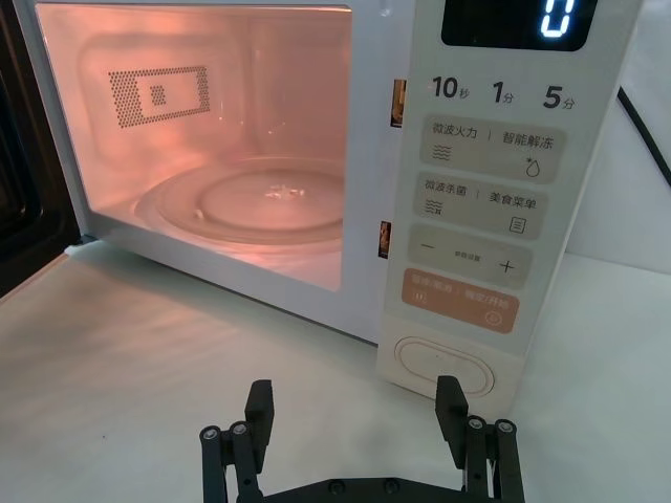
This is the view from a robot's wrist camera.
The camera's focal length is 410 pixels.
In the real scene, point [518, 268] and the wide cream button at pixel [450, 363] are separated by 73 millimeters, point to point.
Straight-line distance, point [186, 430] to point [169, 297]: 150 millimeters.
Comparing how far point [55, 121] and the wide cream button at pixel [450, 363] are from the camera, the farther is point [55, 121].
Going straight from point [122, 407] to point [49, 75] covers 286 millimeters.
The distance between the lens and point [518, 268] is 194 millimeters.
